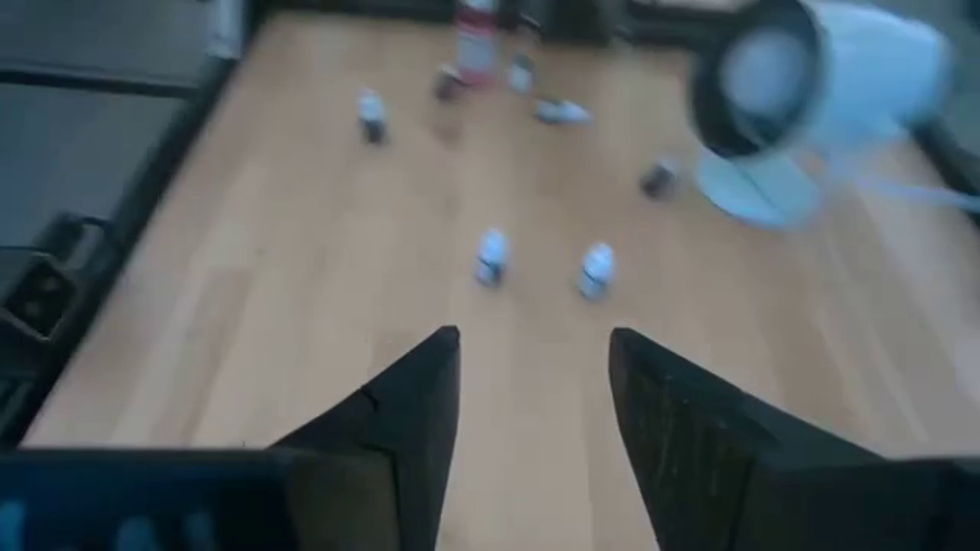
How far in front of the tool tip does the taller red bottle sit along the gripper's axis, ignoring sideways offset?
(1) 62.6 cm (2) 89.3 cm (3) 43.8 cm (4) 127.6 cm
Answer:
3
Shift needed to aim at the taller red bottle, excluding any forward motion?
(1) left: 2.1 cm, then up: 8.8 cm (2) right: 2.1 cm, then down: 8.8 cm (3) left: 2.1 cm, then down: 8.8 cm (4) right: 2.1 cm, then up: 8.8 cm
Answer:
1
